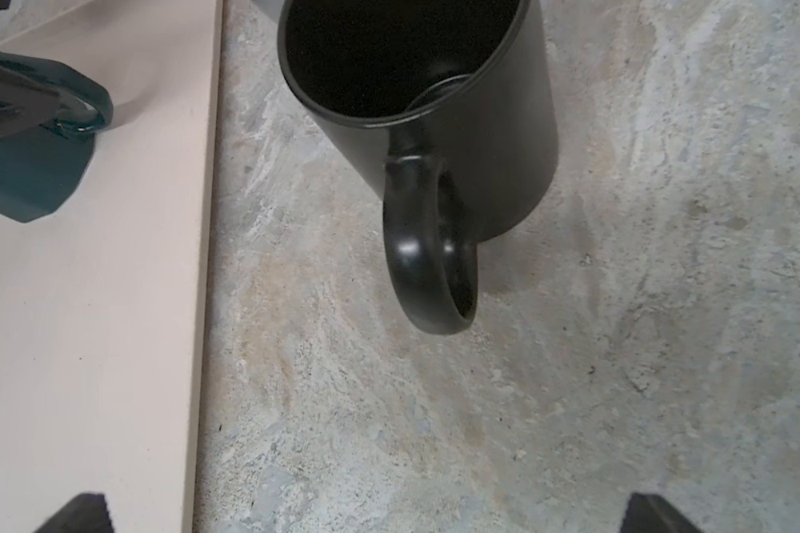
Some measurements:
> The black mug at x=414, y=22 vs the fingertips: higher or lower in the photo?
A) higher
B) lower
A) higher
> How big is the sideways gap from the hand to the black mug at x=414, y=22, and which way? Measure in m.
Right 0.018 m
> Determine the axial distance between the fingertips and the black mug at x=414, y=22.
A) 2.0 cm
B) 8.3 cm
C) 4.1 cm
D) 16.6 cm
D) 16.6 cm
